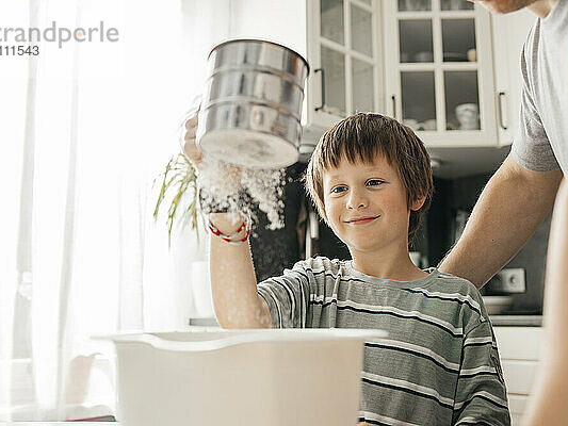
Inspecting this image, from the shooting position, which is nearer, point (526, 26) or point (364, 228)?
point (364, 228)

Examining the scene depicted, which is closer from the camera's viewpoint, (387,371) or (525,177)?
(387,371)

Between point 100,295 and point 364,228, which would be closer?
point 364,228

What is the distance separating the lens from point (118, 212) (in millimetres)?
1878

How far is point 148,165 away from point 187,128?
1.31 meters

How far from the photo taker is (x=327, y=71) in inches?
86.3

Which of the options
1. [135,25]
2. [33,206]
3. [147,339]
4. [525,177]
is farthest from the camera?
[135,25]

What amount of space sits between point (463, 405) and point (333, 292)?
230mm

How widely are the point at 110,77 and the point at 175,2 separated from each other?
448 mm

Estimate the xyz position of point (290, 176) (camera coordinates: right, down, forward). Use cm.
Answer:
(3, -14, 248)

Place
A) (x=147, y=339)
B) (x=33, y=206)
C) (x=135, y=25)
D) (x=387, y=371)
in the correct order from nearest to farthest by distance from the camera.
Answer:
(x=147, y=339), (x=387, y=371), (x=33, y=206), (x=135, y=25)

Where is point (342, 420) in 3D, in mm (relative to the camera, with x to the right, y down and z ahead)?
(43, 150, 460)

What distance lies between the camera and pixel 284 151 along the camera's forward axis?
561 millimetres

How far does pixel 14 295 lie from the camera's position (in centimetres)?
163

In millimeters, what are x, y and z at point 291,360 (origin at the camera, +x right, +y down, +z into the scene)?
(5, 102, 438)

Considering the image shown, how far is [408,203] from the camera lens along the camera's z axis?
0.95 m

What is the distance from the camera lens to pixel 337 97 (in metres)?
2.23

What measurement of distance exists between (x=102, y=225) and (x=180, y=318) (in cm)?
46

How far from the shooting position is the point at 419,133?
231 centimetres

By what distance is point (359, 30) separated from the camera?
234 cm

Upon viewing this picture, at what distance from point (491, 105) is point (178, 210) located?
120 centimetres

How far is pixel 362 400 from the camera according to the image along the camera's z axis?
793mm

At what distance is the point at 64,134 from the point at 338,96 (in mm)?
950
